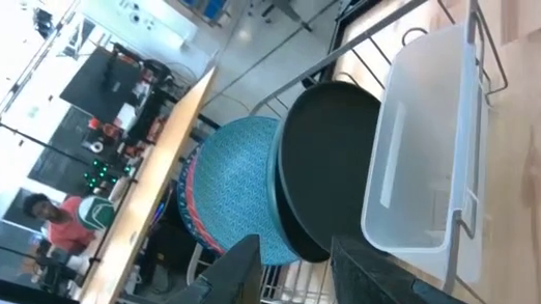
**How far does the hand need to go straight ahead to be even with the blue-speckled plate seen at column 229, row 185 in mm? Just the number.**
339

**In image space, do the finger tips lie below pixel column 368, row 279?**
no

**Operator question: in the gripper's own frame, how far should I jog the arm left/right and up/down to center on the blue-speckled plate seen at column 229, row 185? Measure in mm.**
left by 62 and down by 96

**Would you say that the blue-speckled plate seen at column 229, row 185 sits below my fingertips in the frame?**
no

